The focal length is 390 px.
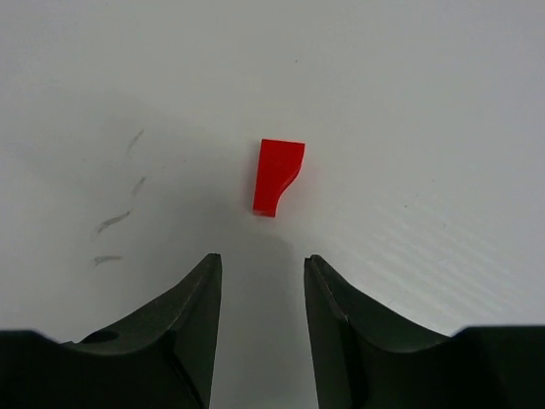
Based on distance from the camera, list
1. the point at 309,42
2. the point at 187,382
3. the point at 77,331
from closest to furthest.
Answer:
the point at 187,382
the point at 77,331
the point at 309,42

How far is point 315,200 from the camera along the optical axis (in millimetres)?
179

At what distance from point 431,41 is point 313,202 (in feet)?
0.336

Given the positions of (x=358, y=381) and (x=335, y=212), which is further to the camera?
(x=335, y=212)

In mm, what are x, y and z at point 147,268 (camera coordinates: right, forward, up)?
(-56, 174, -29)

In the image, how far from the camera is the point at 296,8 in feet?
0.654

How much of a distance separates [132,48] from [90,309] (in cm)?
12.9

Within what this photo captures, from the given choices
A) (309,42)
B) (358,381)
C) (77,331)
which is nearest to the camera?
(358,381)

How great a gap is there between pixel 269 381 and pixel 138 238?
0.086 metres

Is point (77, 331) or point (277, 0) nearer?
point (77, 331)

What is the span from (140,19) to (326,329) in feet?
0.603

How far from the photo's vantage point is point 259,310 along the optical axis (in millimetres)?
170

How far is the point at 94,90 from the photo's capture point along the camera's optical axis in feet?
0.628

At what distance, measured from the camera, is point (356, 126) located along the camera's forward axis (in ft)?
0.611

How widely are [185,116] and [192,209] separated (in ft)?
0.151

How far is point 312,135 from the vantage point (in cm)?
18.5

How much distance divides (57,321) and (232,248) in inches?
3.29

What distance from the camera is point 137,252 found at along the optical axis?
0.175 meters

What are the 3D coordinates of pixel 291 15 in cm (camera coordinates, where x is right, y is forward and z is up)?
(1.0, 19.9, 9.7)

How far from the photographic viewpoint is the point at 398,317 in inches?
3.38

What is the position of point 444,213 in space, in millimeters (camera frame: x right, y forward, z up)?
(79, 178, -4)

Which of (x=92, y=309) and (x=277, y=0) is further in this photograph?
(x=277, y=0)

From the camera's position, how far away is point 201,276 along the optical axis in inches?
4.57
